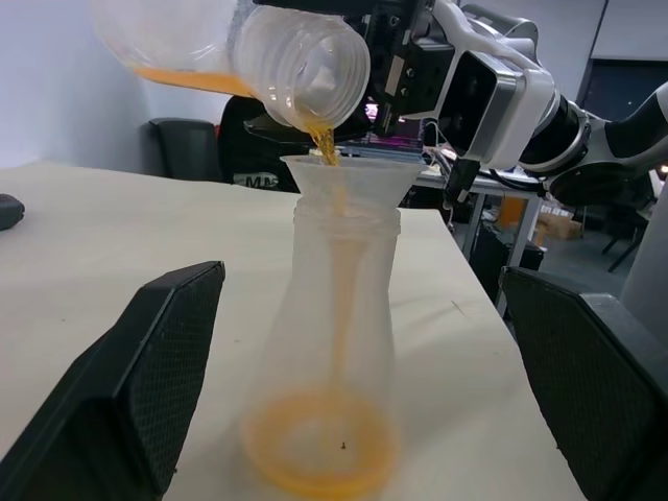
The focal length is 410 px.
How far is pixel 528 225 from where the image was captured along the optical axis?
1.110m

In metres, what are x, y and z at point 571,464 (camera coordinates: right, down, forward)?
(0.044, 0.039, 0.075)

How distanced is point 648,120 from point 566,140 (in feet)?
0.193

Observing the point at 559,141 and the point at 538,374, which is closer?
the point at 538,374

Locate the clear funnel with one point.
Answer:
[351, 173]

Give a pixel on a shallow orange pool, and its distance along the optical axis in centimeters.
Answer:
(318, 454), 19.8 centimeters

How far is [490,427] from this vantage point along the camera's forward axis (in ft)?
0.755

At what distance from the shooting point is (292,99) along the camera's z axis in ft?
0.540

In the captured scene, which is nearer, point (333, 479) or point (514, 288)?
point (514, 288)

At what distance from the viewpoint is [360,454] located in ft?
0.660

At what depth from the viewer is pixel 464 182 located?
0.205 meters

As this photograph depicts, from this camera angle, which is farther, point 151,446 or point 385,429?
point 385,429

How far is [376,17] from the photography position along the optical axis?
7.09 inches

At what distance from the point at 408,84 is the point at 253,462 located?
0.627 feet

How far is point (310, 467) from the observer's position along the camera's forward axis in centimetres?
19.1

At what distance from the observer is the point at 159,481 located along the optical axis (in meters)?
0.067

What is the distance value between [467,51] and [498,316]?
0.832 ft

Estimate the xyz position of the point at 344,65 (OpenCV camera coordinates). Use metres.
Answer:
(0.005, -0.077, 0.170)
